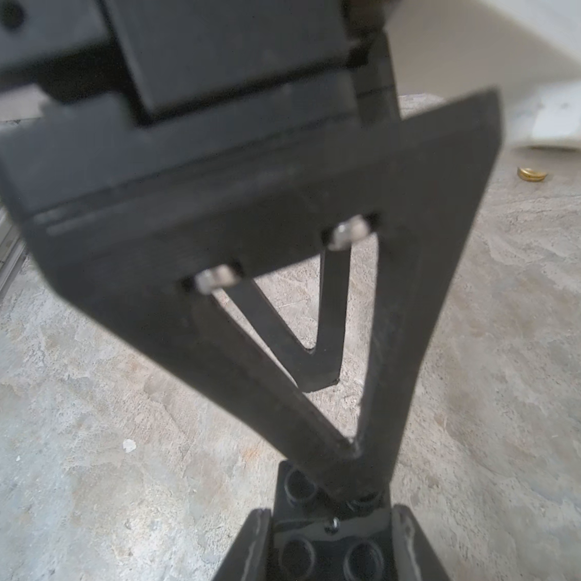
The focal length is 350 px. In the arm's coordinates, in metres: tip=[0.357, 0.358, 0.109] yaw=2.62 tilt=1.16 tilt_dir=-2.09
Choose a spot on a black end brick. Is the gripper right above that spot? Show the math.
Black end brick: pixel (328, 556)
Where the gripper would land: (327, 522)
Error right in the picture ≈ 0.001 m
Error up in the picture ≈ -0.009 m
Picture right, in the arm's axes = (cos(yaw), sin(yaw)) = (cos(2.62), sin(2.62)) = (-0.867, 0.498)
Picture up, in the arm's axes = (-sin(yaw), cos(yaw)) = (-0.498, -0.867)
Move = error right × picture right + error up × picture up = 0.001 × (-0.867, 0.498) + (-0.009) × (-0.498, -0.867) = (0.004, 0.008) m
Goal = tip + move = (0.357, 0.358) + (0.004, 0.008) = (0.361, 0.366) m
Length of the move = √(0.004² + 0.008²) = 0.009 m
Lined up (within 0.02 m)? 0.009 < 0.02, so yes
